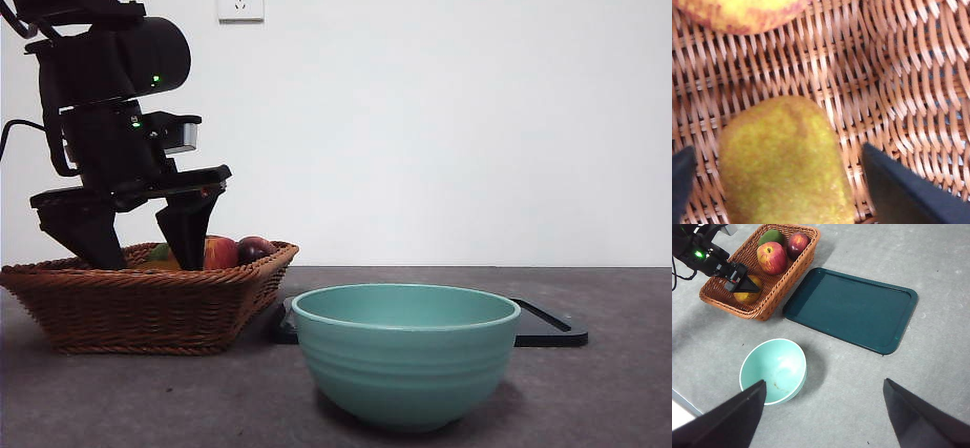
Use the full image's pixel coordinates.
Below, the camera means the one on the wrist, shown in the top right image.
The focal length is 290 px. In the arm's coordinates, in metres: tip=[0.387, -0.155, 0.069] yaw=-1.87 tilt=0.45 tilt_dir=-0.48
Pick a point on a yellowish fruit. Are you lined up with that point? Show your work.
Yellowish fruit: pixel (784, 165)
Spot straight below the gripper: (781, 152)
Error right in the image ≈ 0.001 m
Error up in the image ≈ -0.002 m
Image right, in the arm's axes = (cos(yaw), sin(yaw)) = (cos(-1.87), sin(-1.87)) = (-0.295, -0.956)
Image up, in the arm's axes = (-sin(yaw), cos(yaw)) = (0.956, -0.295)
Move = error right × image right + error up × image up = 0.001 × (-0.295, -0.956) + (-0.002) × (0.956, -0.295) = (-0.002, 0.000) m
Goal = tip + move = (0.387, -0.155) + (-0.002, 0.000) = (0.385, -0.155) m
Length of the move = √((-0.002)² + 0.000²) = 0.002 m
Lined up (within 0.02 m)? 0.002 < 0.02, so yes
